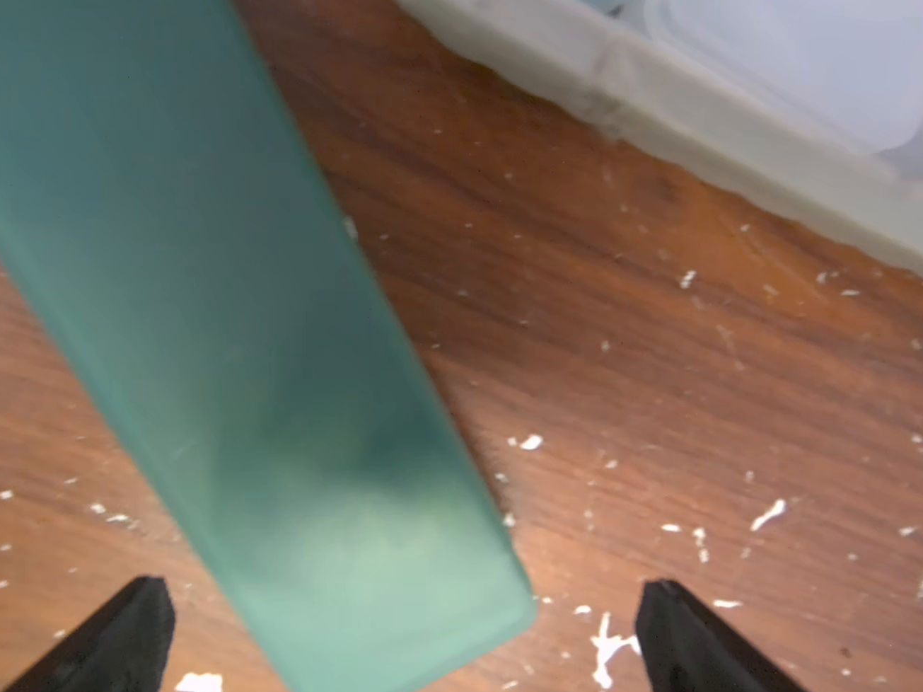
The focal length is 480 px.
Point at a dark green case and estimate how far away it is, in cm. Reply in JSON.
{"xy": [32, 7], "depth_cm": 9.6}
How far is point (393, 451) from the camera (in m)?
0.12
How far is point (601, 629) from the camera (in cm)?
15.9
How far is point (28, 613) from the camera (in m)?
0.14
